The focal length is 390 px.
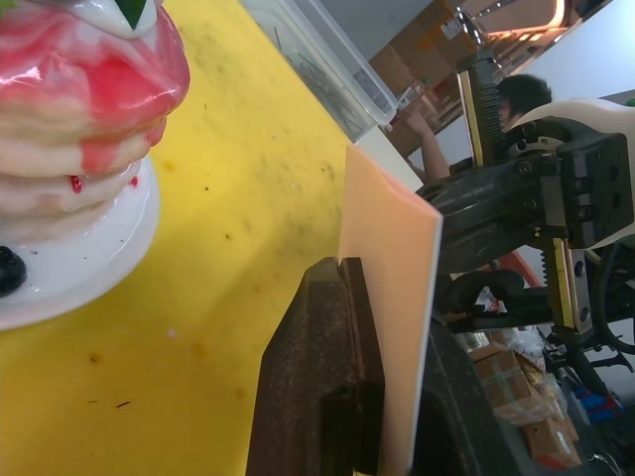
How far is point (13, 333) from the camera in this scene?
0.108 meters

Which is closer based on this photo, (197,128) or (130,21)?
(130,21)

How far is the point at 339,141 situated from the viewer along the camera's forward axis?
39.7 cm

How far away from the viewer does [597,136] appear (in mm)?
131

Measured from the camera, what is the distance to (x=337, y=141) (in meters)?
0.394

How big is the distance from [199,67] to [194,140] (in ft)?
0.261

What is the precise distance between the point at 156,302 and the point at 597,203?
158 millimetres

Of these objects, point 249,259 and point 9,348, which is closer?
point 9,348

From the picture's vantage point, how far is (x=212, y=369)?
14.8cm

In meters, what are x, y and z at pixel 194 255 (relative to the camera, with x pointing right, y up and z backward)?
(-0.055, -0.007, -0.171)

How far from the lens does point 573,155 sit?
4.98 inches

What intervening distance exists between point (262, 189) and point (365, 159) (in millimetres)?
166

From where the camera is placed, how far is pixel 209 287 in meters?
0.168

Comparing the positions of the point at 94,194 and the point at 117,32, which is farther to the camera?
the point at 94,194

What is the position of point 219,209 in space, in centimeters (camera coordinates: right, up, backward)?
(-5.1, 1.5, -20.1)

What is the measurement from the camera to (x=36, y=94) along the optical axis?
0.078 meters

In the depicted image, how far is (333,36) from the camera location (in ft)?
1.641

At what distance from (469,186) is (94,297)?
0.125 meters

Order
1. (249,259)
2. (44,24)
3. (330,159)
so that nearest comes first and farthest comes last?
1. (44,24)
2. (249,259)
3. (330,159)

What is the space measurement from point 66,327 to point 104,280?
0.68 inches

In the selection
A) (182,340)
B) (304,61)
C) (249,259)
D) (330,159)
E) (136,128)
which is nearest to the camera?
(136,128)

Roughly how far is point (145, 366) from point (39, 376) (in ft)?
0.098

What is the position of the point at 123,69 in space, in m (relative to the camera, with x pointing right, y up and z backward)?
(-0.047, 0.041, -0.093)
